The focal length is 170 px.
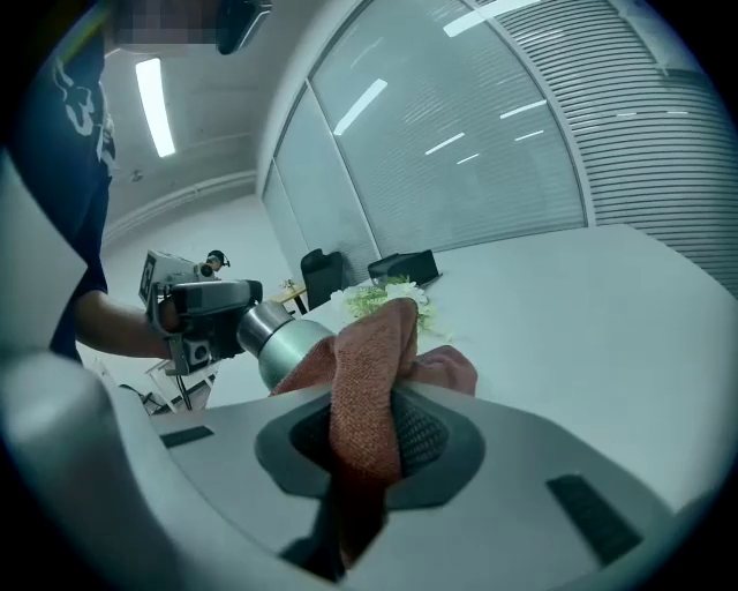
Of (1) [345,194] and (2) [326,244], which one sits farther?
(2) [326,244]

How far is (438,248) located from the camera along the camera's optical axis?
844mm

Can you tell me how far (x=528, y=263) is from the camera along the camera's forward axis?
1.004ft

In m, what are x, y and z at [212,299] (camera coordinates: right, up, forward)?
(-0.145, -0.005, 0.125)

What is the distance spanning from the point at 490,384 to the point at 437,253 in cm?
76.7

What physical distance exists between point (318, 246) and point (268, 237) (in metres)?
1.571

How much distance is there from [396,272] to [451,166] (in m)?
0.587

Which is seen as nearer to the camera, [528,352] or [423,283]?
[528,352]

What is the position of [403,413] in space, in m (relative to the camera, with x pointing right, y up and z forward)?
(0.014, -0.057, 0.073)

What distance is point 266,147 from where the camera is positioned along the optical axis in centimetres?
159.5

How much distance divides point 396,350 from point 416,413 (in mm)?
38

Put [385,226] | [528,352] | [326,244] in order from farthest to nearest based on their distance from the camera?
[326,244], [385,226], [528,352]

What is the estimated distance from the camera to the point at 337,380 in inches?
3.16

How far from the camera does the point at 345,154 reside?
0.958 metres

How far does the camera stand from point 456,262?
534mm

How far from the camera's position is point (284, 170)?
5.189 ft

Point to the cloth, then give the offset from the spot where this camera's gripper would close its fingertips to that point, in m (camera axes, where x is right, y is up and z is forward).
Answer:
(370,380), offset (0.006, 0.011, -0.026)

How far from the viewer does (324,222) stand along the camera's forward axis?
1.474 meters
